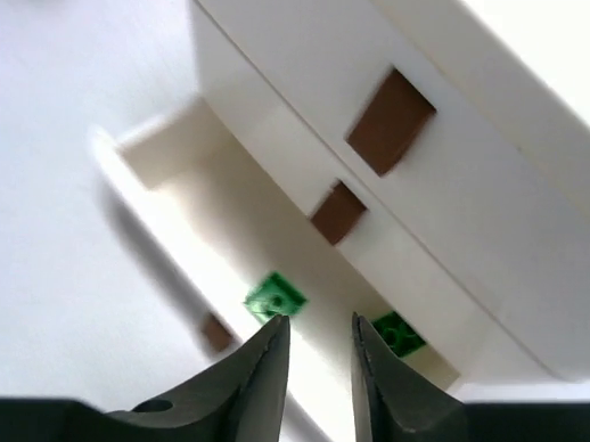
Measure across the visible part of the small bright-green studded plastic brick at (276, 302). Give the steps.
Actual size: about 2.9 cm
Edge pixels: (259, 285), (288, 314)
Size in the image = sqrt((288 - 259)^2 + (314 - 285)^2) = 41 px
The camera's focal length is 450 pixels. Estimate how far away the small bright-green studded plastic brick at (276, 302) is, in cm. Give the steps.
Depth = focal length * actual size / size in the image = 450 * 2.9 / 41 = 31.8 cm
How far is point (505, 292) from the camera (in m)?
0.17
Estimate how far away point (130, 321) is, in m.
0.30
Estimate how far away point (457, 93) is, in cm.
12.7
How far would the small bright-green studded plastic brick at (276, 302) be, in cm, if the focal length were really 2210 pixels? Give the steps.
Depth = focal length * actual size / size in the image = 2210 * 2.9 / 41 = 156.3 cm
